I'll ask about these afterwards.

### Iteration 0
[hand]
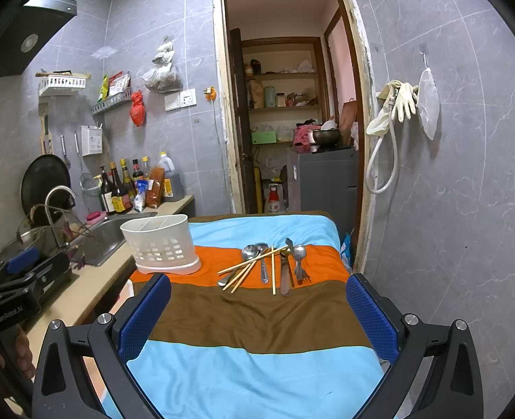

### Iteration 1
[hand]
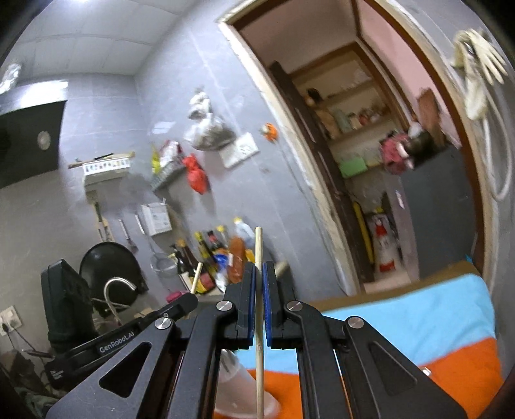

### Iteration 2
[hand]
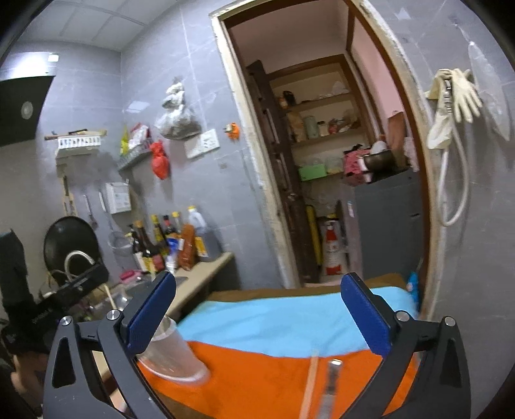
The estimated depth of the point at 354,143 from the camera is 1741 millimeters.
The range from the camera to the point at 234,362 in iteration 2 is 286 millimeters.
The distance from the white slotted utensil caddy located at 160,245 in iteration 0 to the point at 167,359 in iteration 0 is 253 millimeters.
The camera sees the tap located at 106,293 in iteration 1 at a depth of 514 millimeters.
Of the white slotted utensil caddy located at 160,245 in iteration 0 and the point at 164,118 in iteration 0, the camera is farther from the point at 164,118 in iteration 0.
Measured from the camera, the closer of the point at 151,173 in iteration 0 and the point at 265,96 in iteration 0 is the point at 151,173 in iteration 0.
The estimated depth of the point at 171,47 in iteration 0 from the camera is 760 millimeters.
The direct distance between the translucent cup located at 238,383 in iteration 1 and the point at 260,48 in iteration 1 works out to 2291 millimeters.
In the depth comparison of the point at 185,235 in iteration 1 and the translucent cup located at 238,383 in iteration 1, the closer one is the translucent cup located at 238,383 in iteration 1.
